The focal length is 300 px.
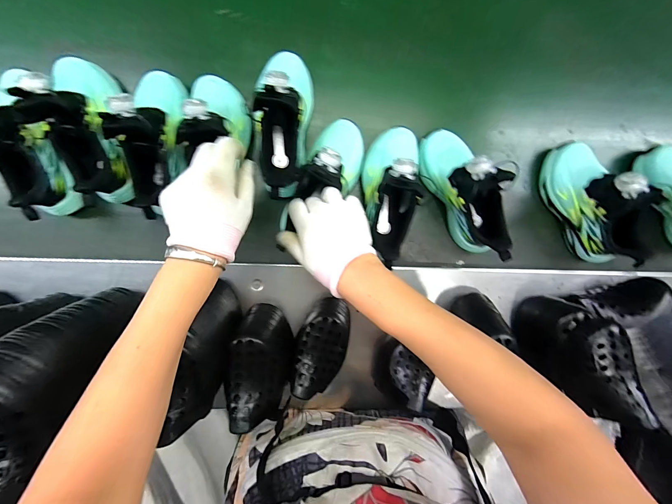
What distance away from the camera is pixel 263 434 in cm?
44.8

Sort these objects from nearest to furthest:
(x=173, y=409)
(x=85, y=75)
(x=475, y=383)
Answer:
(x=475, y=383) → (x=173, y=409) → (x=85, y=75)

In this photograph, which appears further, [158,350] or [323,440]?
[323,440]

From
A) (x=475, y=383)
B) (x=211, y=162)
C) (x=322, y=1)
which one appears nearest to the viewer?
(x=475, y=383)

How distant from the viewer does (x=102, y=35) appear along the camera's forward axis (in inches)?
18.00

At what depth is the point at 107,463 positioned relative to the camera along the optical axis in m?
0.22

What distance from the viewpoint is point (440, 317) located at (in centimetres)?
28.3

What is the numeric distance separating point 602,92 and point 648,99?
3.17 inches

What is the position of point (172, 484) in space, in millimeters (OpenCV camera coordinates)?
(-318, 451, 589)

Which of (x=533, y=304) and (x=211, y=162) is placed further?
(x=533, y=304)

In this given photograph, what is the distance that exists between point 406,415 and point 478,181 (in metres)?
0.36

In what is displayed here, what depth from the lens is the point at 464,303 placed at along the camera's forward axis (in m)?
0.48

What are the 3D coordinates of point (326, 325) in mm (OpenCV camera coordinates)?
(-13, 101, 413)

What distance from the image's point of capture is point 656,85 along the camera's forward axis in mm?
475

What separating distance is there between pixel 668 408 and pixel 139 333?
0.73 metres

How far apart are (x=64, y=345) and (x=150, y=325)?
15.9cm

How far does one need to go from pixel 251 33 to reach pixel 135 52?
17.7cm

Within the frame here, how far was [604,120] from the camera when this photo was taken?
0.49 m

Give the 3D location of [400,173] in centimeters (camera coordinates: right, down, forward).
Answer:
(8.0, -9.7, 37.5)

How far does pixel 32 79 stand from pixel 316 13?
37.5cm

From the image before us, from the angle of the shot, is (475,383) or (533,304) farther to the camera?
(533,304)

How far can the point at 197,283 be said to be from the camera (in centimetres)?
28.0

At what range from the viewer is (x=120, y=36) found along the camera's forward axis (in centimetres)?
45.9
